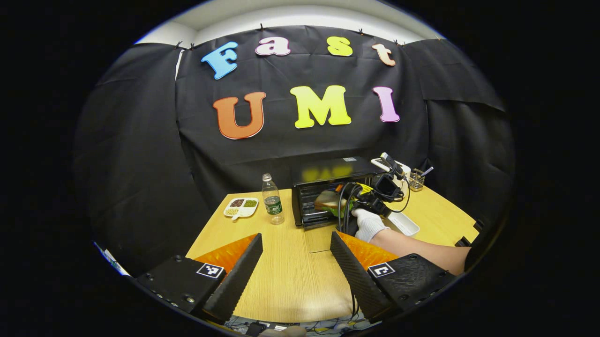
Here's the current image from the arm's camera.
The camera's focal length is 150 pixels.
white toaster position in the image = Not found
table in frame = True
